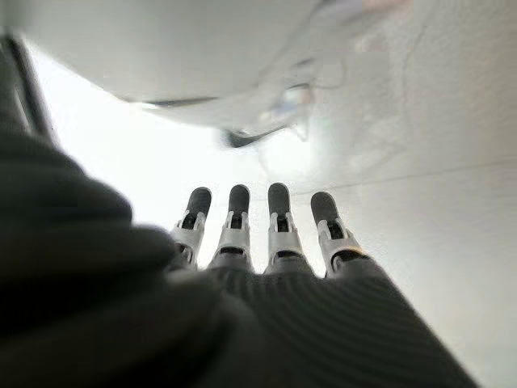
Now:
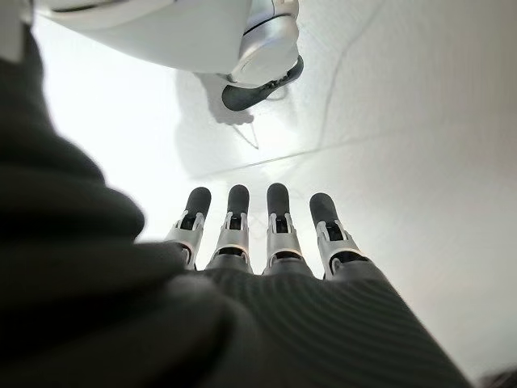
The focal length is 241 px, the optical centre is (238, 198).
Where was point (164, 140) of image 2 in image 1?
[168, 178]
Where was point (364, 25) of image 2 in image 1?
[346, 86]
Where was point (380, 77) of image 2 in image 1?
[362, 133]
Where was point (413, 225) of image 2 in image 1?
[395, 269]
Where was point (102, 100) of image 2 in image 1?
[118, 144]
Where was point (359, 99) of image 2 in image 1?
[341, 152]
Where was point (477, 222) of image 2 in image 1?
[463, 272]
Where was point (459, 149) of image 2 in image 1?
[442, 202]
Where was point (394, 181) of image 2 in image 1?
[376, 227]
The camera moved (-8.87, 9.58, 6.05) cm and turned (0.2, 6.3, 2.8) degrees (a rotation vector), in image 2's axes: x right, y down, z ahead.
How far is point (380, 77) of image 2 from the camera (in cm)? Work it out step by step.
Match in image 1: (362, 133)
Lens distortion: small
Without the rotation = (362, 133) rotated by (-0.2, -6.3, -2.8) degrees = (327, 132)
Parallax in y = 132 - 77 = 55 px
Pixels from centre = 132 - 198 = -66 px
Depth = (focal length * move down - pixels from centre * move ahead) / parallax = (241 * 9.58 - (-66) * 6.05) / 55 = (2308.78 - (-399.3)) / 55 = 2708.08 / 55 = 49.2 cm
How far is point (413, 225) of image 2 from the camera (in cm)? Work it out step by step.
Match in image 1: (395, 269)
Lens distortion: small
Without the rotation = (395, 269) rotated by (-0.2, -6.3, -2.8) degrees = (363, 259)
Parallax in x = 363 - 413 = -50 px
Pixels from centre = 363 - 238 = 125 px
Depth = (focal length * move right - pixels from centre * move ahead) / parallax = (241 * (-8.87) - 125 * 6.05) / (-50) = (-2137.67 - 756.25) / (-50) = -2893.92 / (-50) = 57.9 cm
